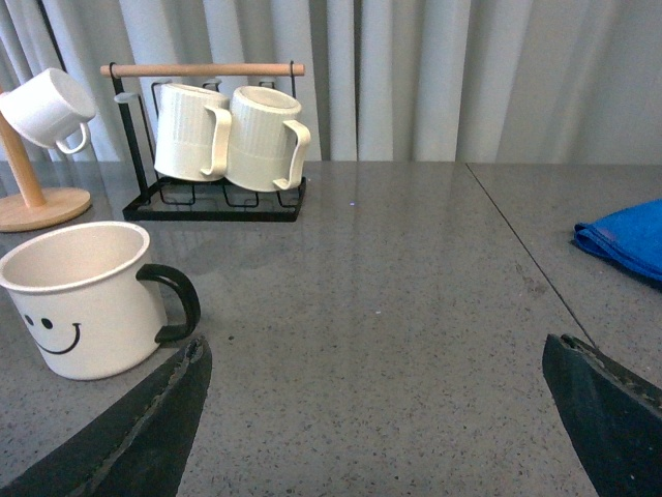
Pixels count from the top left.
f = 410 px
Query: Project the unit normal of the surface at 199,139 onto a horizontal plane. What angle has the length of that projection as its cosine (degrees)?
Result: 5
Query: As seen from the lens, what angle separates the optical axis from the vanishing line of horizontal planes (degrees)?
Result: 29
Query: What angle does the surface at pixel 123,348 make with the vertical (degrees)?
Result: 4
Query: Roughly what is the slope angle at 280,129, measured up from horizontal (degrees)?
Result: 81
